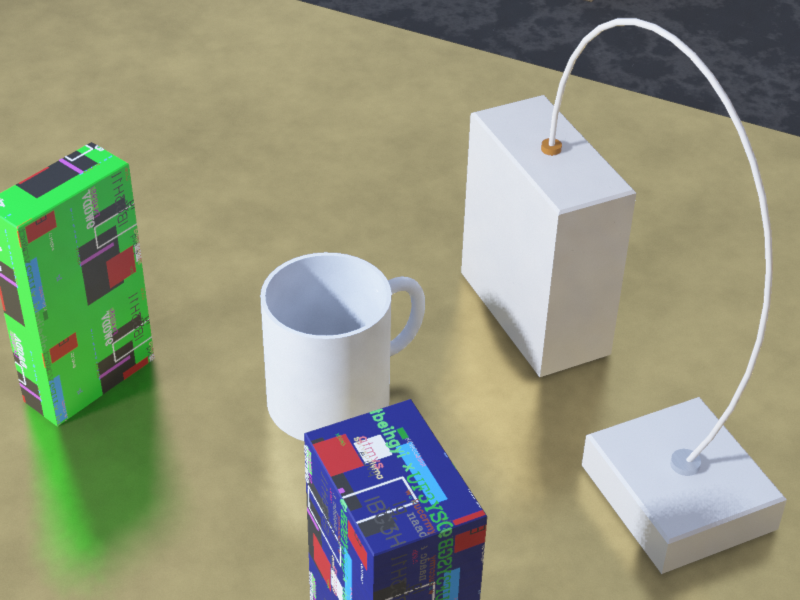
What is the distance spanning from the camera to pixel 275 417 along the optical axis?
101.7 centimetres

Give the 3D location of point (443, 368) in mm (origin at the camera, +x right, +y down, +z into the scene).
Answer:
(32, 50, 1066)

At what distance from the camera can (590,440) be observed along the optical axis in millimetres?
971

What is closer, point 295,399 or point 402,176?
point 295,399

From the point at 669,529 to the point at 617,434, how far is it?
0.09 m

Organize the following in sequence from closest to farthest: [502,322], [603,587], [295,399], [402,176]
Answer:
[603,587], [295,399], [502,322], [402,176]

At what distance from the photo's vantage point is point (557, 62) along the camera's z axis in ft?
9.54

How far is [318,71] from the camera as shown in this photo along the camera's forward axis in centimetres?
136.2

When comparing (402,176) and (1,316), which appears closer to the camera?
(1,316)

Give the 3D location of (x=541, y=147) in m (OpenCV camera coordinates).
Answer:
(0.098, -0.106, 1.007)

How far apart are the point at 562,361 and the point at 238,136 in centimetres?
39.2

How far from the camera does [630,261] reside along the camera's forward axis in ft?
3.81

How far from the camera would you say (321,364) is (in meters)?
0.96

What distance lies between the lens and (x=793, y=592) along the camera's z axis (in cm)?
91.9

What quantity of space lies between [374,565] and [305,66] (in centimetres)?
73.9

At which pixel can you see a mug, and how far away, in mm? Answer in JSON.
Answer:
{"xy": [331, 364], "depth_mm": 956}

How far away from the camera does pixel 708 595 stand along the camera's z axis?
0.92 meters

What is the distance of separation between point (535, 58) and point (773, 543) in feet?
6.79
